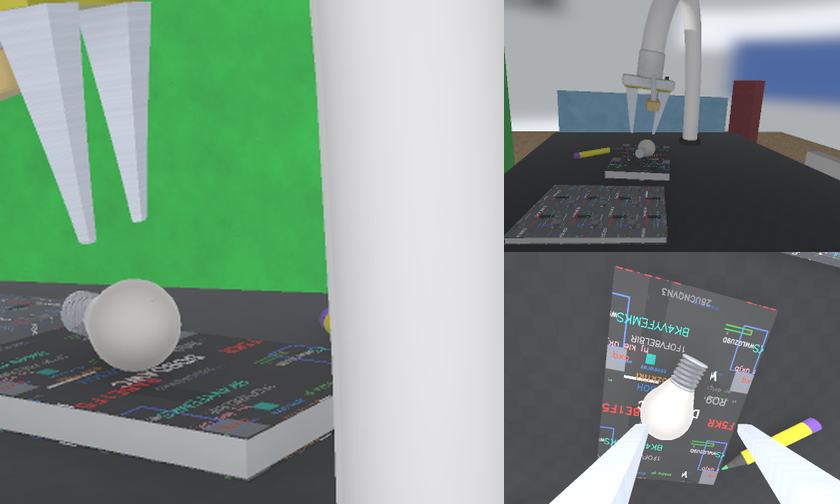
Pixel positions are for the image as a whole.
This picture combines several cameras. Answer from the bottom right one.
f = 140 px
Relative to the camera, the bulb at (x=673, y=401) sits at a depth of 11.8 centimeters.
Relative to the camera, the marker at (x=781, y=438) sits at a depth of 20.0 centimeters.
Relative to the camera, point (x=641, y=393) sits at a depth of 16.1 centimeters.
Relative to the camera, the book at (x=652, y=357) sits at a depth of 15.0 centimeters.
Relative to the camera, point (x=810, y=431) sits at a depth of 19.4 centimeters.
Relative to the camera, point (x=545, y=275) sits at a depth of 14.2 centimeters.
